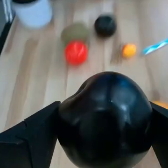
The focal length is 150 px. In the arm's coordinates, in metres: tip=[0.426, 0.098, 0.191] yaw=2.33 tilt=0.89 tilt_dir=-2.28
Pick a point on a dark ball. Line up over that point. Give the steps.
Dark ball: at (104, 118)
Going straight down, the gripper lands at: (105, 109)
Error right in the picture: about 0.000 m
Error up in the picture: about -0.016 m
Picture right, in the arm's axes = (cos(yaw), sin(yaw)) = (cos(2.33), sin(2.33)) = (-0.688, 0.725)
Picture up, in the arm's axes = (-sin(yaw), cos(yaw)) = (-0.725, -0.688)
Move = error right * picture right + error up * picture up = 0.000 * (-0.688, 0.725) + (-0.016) * (-0.725, -0.688) = (0.012, 0.011) m
New position = tip + move = (0.426, 0.098) + (0.012, 0.011) = (0.438, 0.109) m
Length of the move = sqrt(0.012^2 + 0.011^2) = 0.016 m
Lined up before moving (within 0.02 m)? 0.016 < 0.02, so yes
